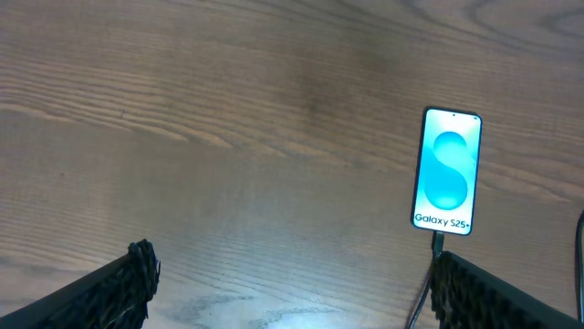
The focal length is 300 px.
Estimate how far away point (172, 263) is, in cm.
37.6
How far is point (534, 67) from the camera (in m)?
0.40
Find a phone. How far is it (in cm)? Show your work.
Location: (449, 152)
Opposite edges: (440, 230), (454, 110)
Span in the image = sqrt((454 - 440)^2 + (230 - 110)^2) = 121 px
Real span ≈ 15.6 cm
Depth = focal length * real span / span in the image = 300 * 15.6 / 121 = 38.7 cm
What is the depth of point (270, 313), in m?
0.37
